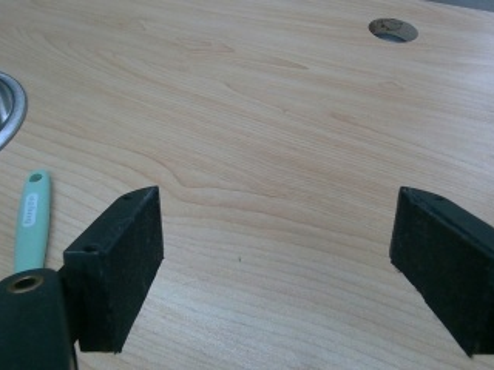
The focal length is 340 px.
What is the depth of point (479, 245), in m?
0.070
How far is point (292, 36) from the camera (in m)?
0.330
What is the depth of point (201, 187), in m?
0.216
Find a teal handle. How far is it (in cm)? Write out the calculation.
Position in the image: (33, 216)
Edge pixels: (18, 220), (49, 222)
Size in the image = sqrt((49 - 18)^2 + (222 - 220)^2) = 31 px
Physical size: about 1.7 cm
Distance = focal length * physical size / size in the image = 340 * 1.7 / 31 = 18.6 cm
